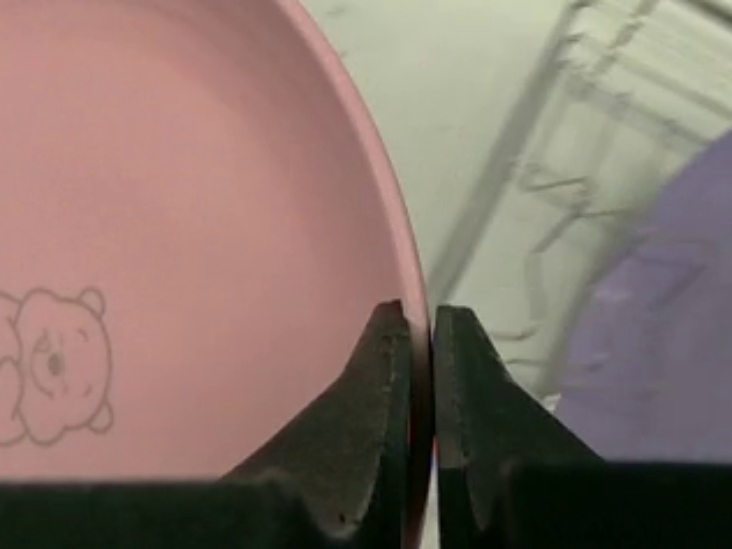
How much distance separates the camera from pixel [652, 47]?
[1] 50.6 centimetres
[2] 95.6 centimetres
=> 1
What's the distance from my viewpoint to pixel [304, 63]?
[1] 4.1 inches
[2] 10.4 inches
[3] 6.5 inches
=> 3
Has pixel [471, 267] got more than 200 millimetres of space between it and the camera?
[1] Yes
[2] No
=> 1
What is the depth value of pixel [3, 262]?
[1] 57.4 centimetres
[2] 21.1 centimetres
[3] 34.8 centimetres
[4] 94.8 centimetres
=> 2
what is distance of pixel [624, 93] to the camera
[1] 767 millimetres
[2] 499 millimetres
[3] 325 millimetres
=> 2
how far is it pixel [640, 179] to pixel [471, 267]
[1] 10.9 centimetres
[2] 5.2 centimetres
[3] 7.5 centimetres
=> 1
